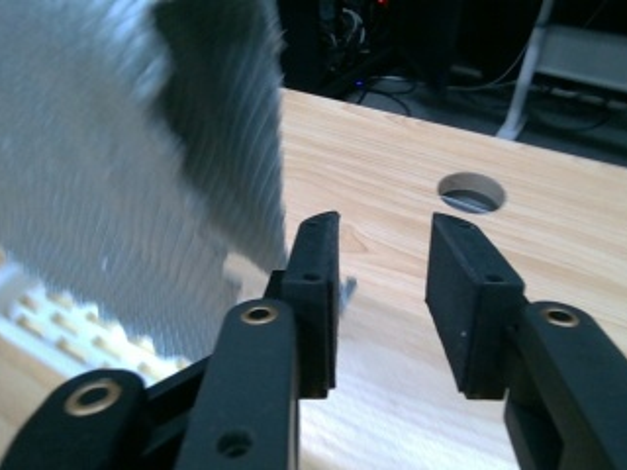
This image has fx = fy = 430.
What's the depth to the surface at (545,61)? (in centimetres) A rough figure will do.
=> 132 centimetres
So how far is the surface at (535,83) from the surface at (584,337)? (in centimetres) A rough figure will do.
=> 193 centimetres
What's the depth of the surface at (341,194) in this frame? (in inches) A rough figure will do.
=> 12 inches
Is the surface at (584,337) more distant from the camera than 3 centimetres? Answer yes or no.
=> yes
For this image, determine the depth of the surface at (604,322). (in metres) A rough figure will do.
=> 0.22 metres
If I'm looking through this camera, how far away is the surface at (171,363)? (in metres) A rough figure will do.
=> 0.21 metres
